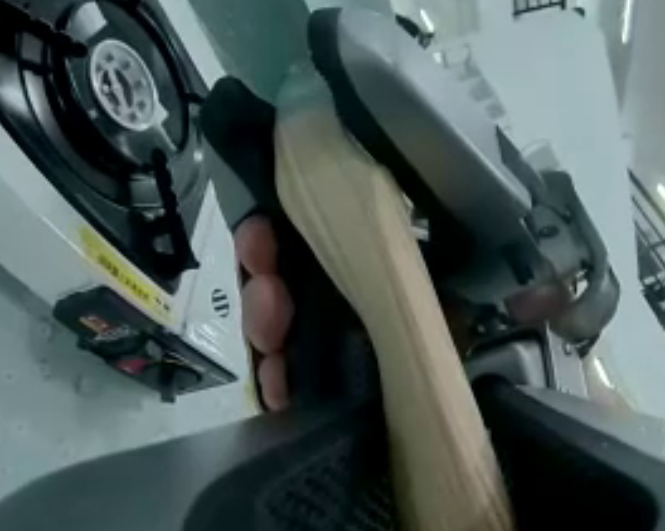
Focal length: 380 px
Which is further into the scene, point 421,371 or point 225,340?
Point 225,340.

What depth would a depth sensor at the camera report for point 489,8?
Around 343.2 cm.

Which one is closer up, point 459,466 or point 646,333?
Point 459,466.

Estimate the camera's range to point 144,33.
Around 27.8 cm.

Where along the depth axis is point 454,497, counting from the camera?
Around 8.4 cm.

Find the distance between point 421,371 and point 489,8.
Around 473.5 cm.

